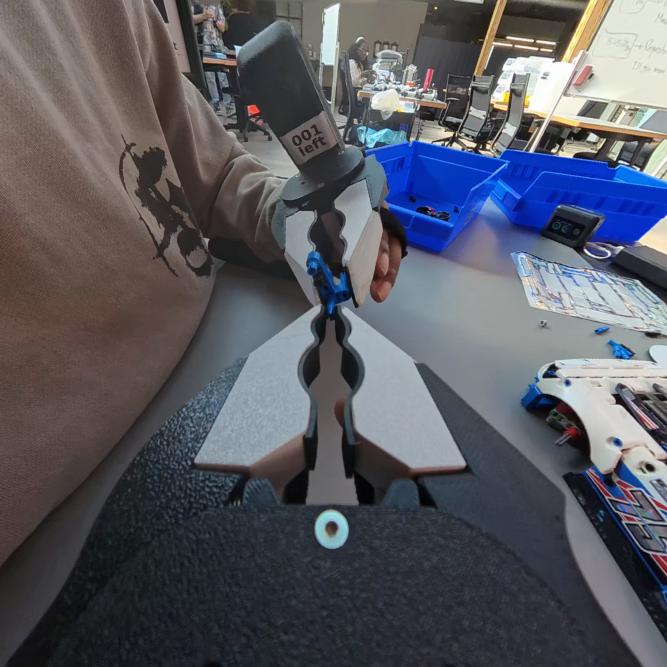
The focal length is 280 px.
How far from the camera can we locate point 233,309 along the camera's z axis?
1.019ft

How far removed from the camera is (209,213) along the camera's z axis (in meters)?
0.367

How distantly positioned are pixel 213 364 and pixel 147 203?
0.142 metres

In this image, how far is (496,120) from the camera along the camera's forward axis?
372.9 cm

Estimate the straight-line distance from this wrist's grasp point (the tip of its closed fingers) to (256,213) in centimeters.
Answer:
25.0

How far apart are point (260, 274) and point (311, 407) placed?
0.318 metres

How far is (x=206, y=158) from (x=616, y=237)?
2.598ft

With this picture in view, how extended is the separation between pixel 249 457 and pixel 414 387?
50 mm

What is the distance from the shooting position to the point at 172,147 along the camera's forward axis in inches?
11.68

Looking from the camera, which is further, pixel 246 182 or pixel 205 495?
pixel 246 182

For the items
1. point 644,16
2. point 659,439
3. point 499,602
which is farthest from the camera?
point 644,16

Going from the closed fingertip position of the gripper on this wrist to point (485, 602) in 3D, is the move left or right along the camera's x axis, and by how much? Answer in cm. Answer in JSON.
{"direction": "right", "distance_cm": 2.3}

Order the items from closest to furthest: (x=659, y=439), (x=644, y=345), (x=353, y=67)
1. (x=659, y=439)
2. (x=644, y=345)
3. (x=353, y=67)

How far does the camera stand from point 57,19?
16.7 cm

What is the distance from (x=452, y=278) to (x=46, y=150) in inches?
16.34

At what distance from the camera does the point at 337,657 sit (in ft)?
0.122

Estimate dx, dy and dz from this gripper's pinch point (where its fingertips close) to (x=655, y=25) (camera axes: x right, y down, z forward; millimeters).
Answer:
(2102, -1994, 1673)

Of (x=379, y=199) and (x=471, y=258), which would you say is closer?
(x=379, y=199)

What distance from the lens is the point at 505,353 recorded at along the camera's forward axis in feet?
0.986

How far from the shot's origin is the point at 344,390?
0.807 ft

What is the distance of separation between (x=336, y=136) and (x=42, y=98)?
0.181 meters

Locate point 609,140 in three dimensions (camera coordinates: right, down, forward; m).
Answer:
(2.389, -1.670, 2.426)

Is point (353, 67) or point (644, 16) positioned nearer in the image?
point (644, 16)

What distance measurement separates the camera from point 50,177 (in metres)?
0.151

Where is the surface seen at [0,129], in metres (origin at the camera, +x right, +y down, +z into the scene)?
(-0.155, -0.095, 0.131)

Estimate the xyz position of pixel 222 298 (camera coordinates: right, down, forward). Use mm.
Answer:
(-128, -40, 323)

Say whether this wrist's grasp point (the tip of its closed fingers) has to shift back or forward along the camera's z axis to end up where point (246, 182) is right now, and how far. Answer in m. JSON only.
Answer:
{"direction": "forward", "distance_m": 0.200}
